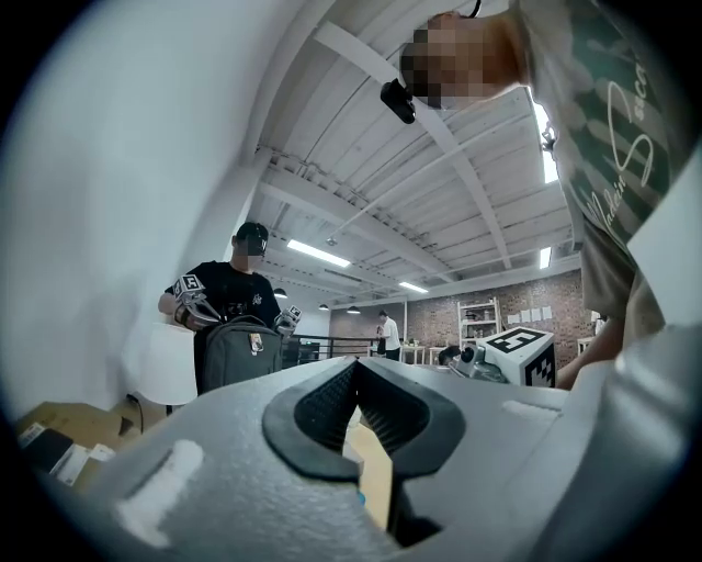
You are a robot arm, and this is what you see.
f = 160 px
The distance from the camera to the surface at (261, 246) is 0.728 m.
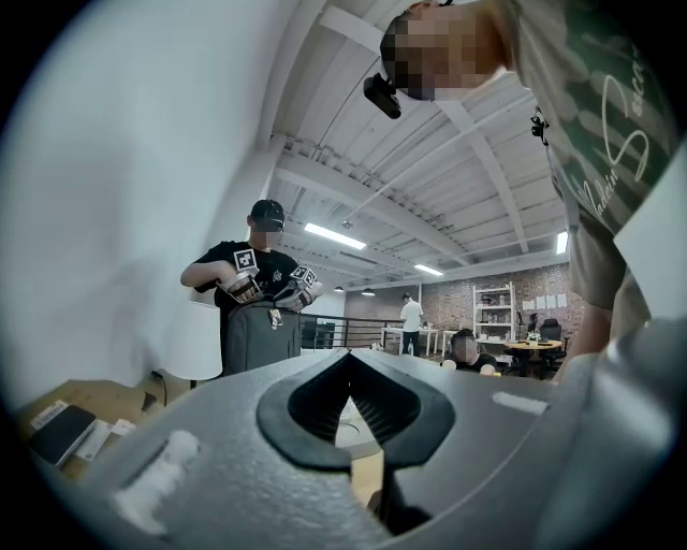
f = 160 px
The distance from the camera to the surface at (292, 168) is 1.737 m.
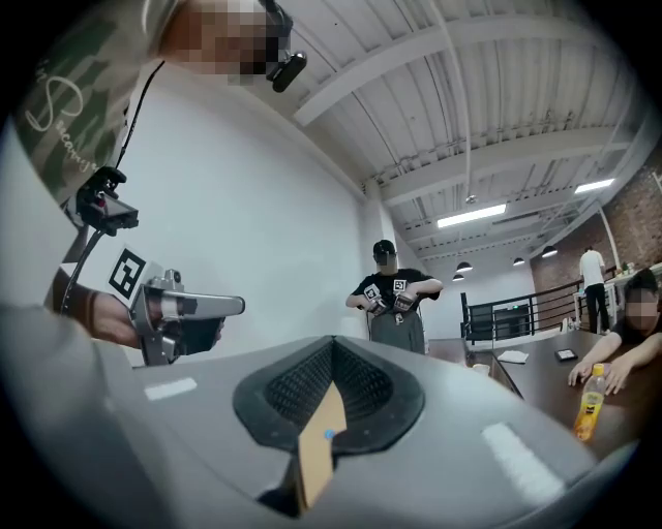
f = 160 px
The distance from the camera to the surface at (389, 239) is 2.013 m.
